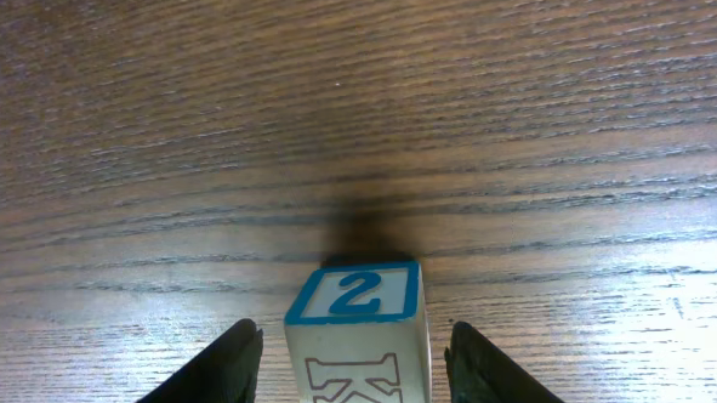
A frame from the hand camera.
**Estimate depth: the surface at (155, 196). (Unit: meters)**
about 0.114 metres

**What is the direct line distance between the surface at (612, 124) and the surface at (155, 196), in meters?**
about 0.121 metres

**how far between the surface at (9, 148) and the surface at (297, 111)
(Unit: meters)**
about 0.093 metres

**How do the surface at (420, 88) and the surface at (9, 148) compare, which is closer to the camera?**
the surface at (420, 88)

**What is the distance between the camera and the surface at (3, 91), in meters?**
about 0.113 metres

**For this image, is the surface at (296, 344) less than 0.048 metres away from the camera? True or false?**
false

